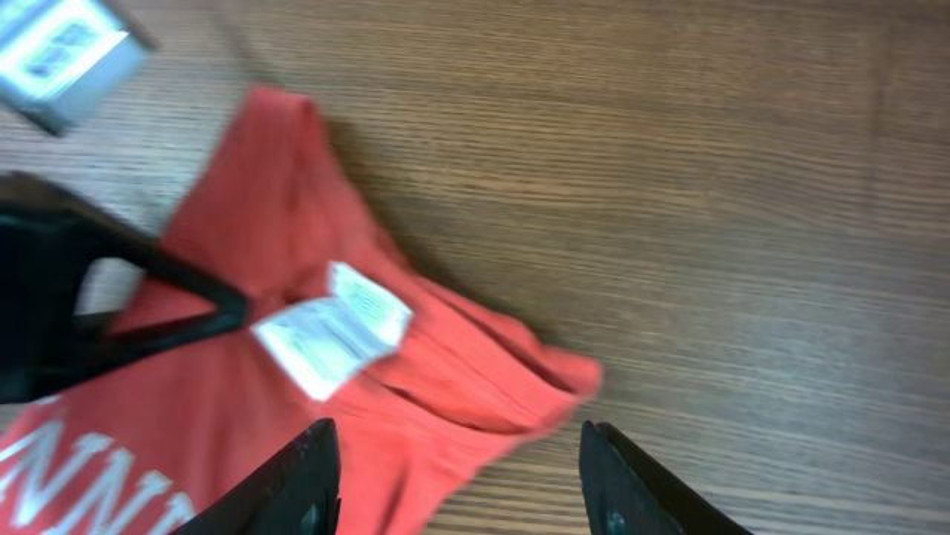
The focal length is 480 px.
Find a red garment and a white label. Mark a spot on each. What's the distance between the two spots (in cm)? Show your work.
Red garment: pixel (169, 425), depth ≈ 21.3 cm
White label: pixel (337, 332), depth ≈ 21.5 cm
Gap in the image plane ≈ 8.6 cm
Depth gap = 21.5 - 21.3 = 0.2 cm
Total distance = √(gap in the image plane² + depth gap²) = √(8.6² + 0.2²) = 8.6 cm
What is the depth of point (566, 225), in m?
0.23
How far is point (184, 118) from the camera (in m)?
0.24
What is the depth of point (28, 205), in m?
0.13
